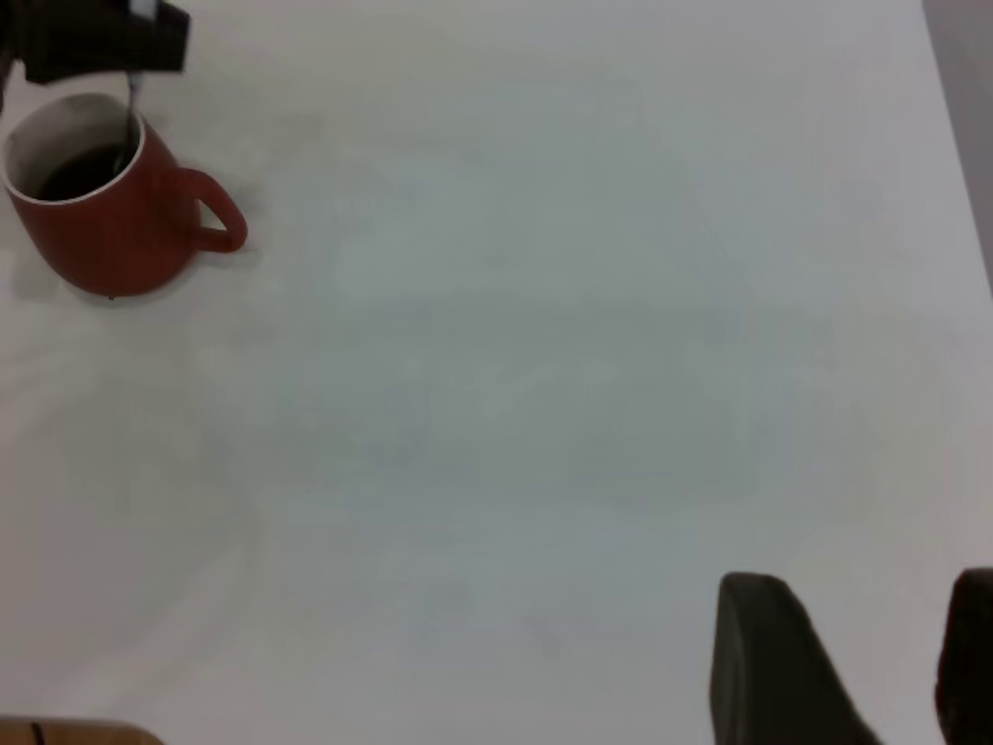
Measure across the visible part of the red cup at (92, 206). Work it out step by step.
Actual size: about 8.7 cm
Edge pixels: (35, 241), (173, 158)
Apparent size = sqrt((173 - 35)^2 + (241 - 158)^2) = 161 px
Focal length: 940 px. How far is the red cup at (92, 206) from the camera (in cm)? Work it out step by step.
Depth = focal length * actual size / apparent size = 940 * 8.7 / 161 = 50.8 cm
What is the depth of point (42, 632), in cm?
47.1
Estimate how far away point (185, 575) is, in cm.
48.5
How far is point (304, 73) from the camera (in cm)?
65.3
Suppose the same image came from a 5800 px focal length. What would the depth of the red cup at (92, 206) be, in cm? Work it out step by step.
Depth = focal length * actual size / apparent size = 5800 * 8.7 / 161 = 313.4 cm
